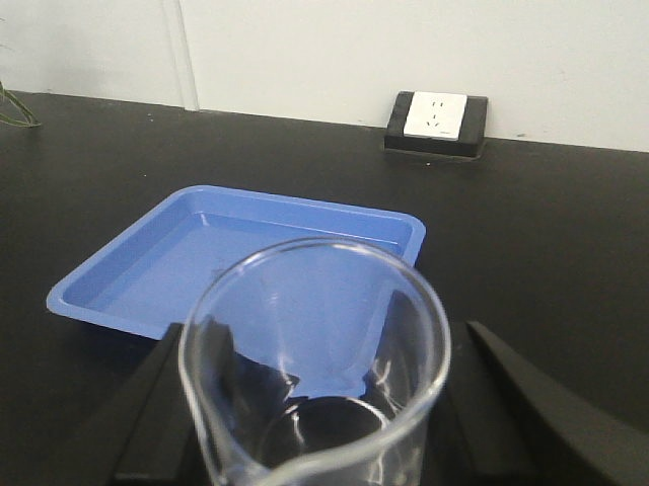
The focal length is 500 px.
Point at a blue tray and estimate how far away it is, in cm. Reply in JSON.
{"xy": [143, 282], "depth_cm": 53.8}
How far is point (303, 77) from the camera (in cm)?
90.5
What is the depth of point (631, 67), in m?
0.710
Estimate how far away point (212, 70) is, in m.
0.968
